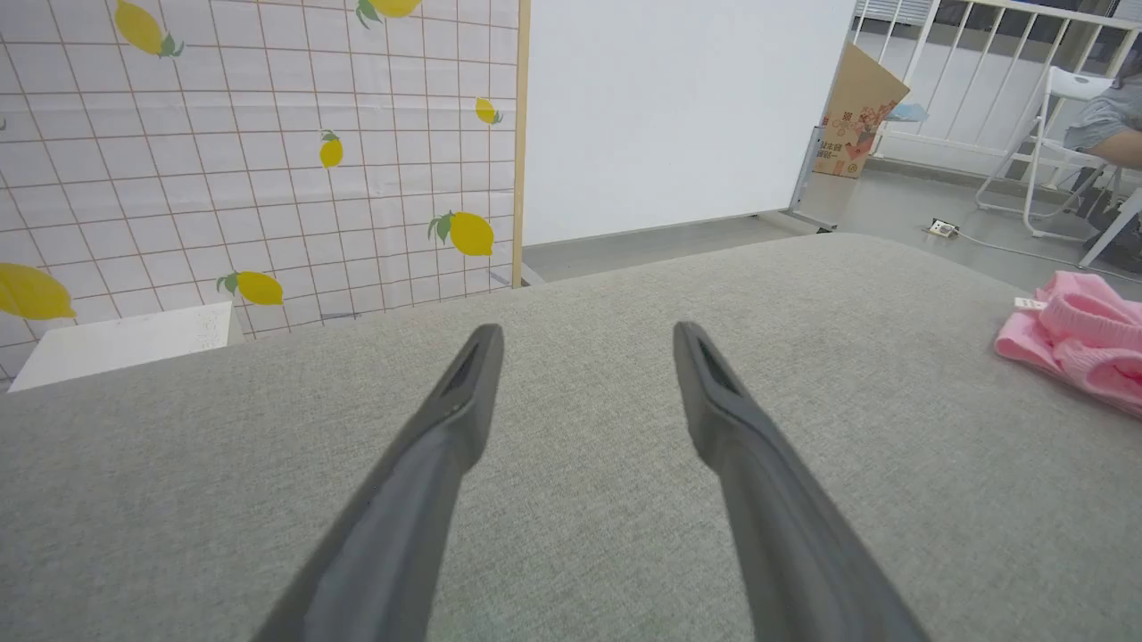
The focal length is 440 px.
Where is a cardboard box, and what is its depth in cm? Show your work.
Location: (856, 117)
Endpoints: (846, 176), (878, 63)
Apparent span = √((878 - 846)² + (176 - 63)²) = 117 px
Actual span ≈ 52.9 cm
Distance = focal length · actual span / apparent span = 440 · 52.9 / 117 = 198.9 cm
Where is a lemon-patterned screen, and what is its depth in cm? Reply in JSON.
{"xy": [222, 135], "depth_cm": 49.6}
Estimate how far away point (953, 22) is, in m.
2.411
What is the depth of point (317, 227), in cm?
59.4
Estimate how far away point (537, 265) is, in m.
1.002
